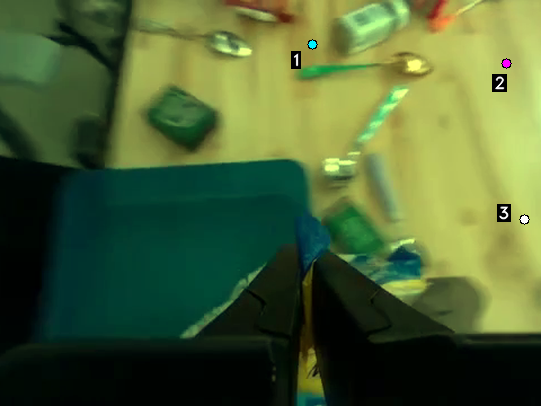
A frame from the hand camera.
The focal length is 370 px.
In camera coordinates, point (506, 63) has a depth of 0.55 meters.
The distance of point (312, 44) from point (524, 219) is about 0.38 meters.
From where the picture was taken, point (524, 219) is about 0.46 meters away.
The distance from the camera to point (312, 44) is 0.55 meters.
